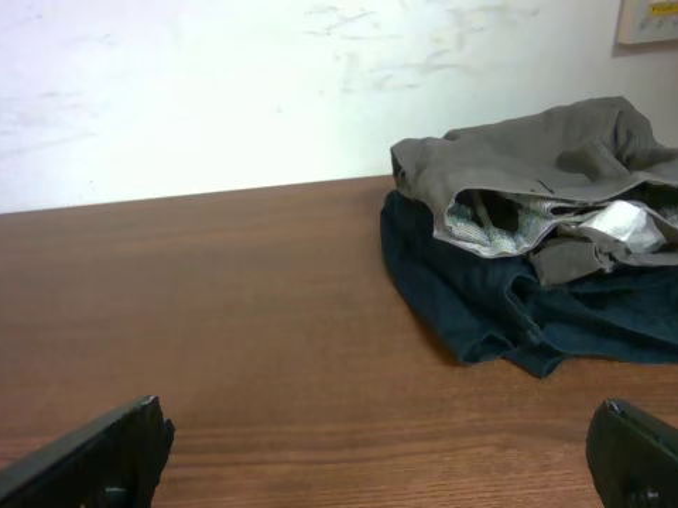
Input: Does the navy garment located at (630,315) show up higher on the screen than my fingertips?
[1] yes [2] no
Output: 1
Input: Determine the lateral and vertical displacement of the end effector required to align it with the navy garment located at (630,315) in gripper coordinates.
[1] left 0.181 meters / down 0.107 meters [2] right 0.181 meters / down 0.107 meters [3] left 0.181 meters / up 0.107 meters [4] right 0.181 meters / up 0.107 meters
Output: 2
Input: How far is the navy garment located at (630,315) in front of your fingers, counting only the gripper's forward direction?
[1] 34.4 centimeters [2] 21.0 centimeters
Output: 2
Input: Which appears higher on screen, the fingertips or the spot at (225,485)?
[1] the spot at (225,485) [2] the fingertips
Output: 2
